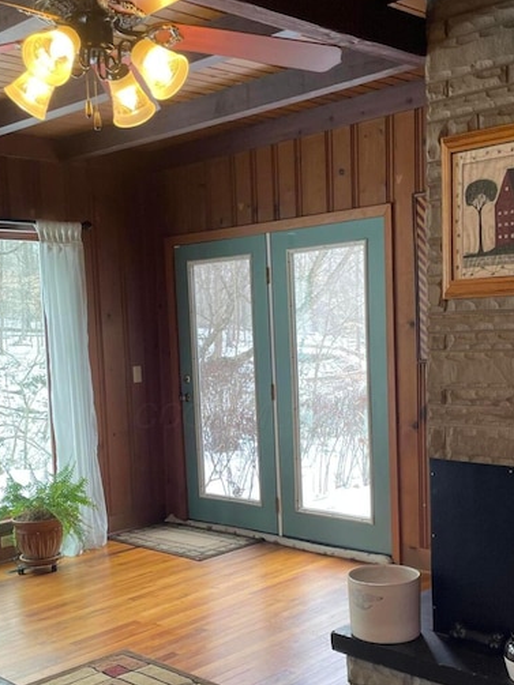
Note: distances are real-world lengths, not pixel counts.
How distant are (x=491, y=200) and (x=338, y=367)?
2.27 metres

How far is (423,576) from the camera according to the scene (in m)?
4.84

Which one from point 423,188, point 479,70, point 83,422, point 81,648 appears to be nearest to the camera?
point 479,70

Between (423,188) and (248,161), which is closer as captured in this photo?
(423,188)

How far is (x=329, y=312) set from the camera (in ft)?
17.5

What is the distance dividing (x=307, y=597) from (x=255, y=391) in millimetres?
1604

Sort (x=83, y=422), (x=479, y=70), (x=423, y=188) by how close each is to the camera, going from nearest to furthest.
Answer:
(x=479, y=70) → (x=423, y=188) → (x=83, y=422)

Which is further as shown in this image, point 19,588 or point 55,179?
point 55,179

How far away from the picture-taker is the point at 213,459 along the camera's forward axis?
6098 millimetres

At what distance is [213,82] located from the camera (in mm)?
4658

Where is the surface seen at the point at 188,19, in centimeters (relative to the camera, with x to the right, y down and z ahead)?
(-28, -132, 372)

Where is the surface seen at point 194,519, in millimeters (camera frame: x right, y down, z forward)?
(-452, 1279, 6257)

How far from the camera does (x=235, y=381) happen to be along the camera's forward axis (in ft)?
19.4

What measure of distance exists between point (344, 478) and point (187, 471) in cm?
142

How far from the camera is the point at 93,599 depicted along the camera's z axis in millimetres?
4622

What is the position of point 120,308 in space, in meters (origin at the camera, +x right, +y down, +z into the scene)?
(-0.96, -0.24, 6.21)

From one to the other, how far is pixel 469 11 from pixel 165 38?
54.3 inches

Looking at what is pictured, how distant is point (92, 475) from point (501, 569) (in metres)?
3.27

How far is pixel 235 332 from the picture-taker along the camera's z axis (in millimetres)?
5872

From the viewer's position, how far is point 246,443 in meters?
5.87

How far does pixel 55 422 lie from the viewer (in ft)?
18.7

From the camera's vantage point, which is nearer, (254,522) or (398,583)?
(398,583)

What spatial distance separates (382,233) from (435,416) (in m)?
1.91
